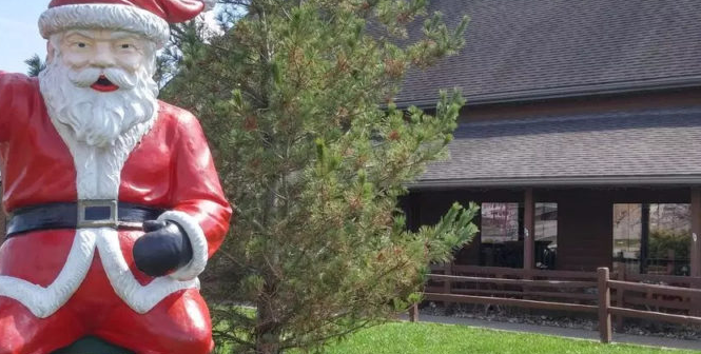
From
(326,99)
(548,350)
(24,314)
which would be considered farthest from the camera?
(548,350)

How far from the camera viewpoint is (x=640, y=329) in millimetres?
11934

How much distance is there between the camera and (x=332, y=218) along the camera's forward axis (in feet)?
16.1

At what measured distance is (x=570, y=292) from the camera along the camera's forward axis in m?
13.1

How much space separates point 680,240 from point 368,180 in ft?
34.3

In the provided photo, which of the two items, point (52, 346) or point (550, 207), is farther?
point (550, 207)

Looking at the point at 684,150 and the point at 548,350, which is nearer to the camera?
the point at 548,350

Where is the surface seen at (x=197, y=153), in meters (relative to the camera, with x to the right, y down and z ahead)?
(-0.63, -0.10, 3.41)

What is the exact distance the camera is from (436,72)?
1731 centimetres

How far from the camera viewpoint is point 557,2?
17.7 metres

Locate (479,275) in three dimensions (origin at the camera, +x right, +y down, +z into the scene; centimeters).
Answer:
(226, 175, 1496)

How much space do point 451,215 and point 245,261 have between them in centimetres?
141

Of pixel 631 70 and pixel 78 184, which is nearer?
pixel 78 184

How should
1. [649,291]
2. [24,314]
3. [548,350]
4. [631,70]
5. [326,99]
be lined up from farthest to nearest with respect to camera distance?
[631,70]
[649,291]
[548,350]
[326,99]
[24,314]

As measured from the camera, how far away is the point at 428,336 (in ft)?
33.4

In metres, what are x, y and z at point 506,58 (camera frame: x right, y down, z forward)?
(3.02, -2.31, 16.59)

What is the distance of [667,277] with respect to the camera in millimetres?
12143

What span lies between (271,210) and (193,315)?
7.12ft

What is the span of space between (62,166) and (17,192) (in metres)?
0.23

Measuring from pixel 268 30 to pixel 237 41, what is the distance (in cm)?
23

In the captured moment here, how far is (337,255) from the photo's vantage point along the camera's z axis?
502 cm

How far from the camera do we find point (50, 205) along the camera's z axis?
3124mm

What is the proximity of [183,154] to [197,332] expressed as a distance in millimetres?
744
